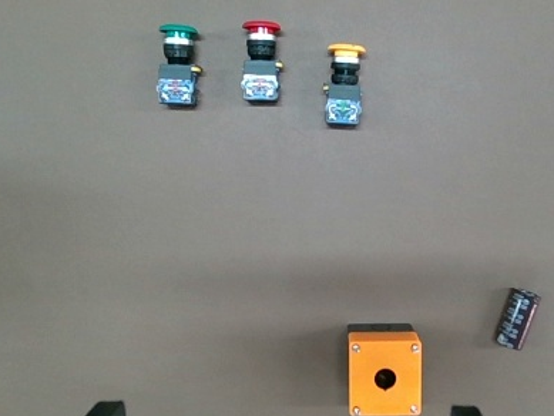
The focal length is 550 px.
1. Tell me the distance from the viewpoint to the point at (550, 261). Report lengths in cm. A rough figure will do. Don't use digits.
Fifty-eight centimetres
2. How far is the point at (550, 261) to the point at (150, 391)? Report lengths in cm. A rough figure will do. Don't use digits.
Forty-seven centimetres
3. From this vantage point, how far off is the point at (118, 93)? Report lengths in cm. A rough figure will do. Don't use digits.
Sixty centimetres
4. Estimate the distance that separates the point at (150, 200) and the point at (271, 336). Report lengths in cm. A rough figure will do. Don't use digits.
Twenty centimetres
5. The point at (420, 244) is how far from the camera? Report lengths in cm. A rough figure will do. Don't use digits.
Fifty-nine centimetres
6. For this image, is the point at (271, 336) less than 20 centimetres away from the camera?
Nope
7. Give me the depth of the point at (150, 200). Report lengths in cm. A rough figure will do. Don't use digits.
Sixty-one centimetres
